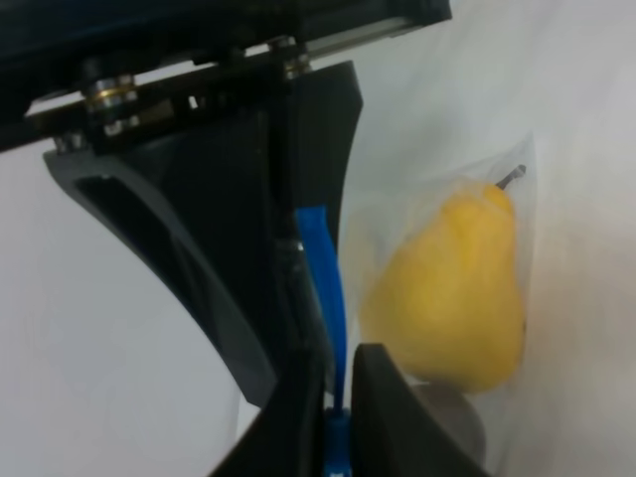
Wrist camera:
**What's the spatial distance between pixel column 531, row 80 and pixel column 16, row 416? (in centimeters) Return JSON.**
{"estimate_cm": 37.8}

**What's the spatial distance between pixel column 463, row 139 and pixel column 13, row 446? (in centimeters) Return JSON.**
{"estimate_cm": 34.8}

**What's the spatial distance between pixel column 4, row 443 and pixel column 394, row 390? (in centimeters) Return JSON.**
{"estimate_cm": 39.1}

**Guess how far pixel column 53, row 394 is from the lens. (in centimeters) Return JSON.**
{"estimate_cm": 41.5}

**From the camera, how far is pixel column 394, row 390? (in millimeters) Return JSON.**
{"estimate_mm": 100}

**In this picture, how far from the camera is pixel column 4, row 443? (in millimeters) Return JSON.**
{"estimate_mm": 402}

